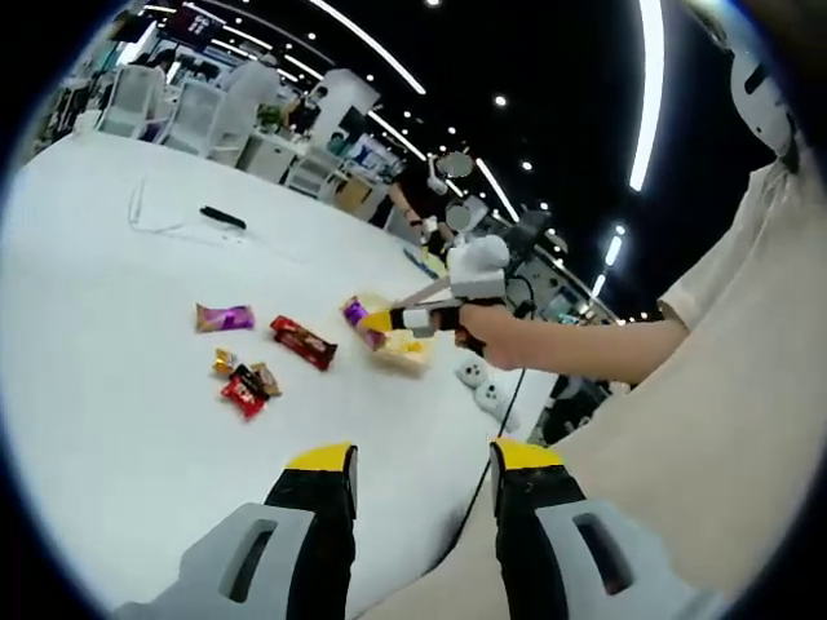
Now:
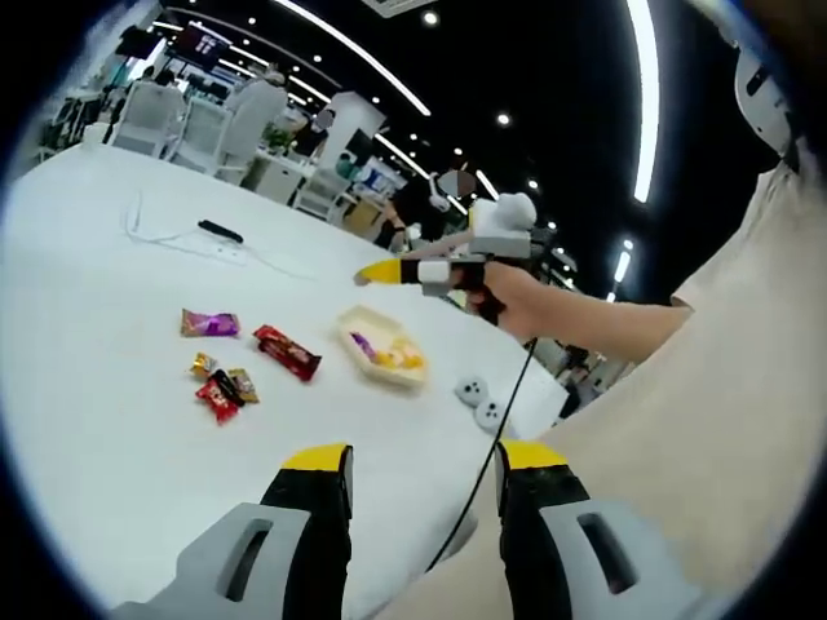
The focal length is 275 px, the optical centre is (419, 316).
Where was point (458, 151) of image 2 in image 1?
[451, 130]
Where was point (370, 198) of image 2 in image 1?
[360, 174]
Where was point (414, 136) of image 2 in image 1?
[407, 113]
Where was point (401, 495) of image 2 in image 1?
[417, 475]
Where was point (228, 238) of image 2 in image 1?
[231, 224]
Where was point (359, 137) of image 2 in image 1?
[352, 115]
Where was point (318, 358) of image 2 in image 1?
[334, 346]
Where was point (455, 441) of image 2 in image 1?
[459, 422]
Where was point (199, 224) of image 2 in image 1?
[201, 211]
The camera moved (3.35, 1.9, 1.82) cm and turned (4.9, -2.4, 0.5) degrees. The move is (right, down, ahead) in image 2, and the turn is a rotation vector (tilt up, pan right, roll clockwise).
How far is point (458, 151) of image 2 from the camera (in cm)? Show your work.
Match in image 1: (451, 130)
Lens distortion: too large to triangulate
Depth by eye ≈ 477.7 cm
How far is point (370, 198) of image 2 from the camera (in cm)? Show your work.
Match in image 1: (360, 174)
Lens distortion: too large to triangulate
Depth by eye ≈ 443.2 cm
